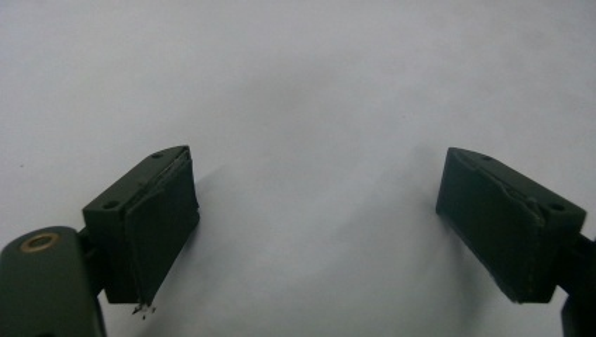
> What depth would a depth sensor at the camera report for the pale desk mat at column 302, row 84? Measure in cm. Return JSON.
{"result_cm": 12.5}
> Estimate how far the point at column 353, row 18 lies from the point at column 97, row 86 in the physical scene. Measure in cm. Return JSON.
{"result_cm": 11.4}
> Who's closer to the camera, the point at column 97, row 86 or the point at column 353, row 18? Return JSON.
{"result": "point at column 97, row 86"}
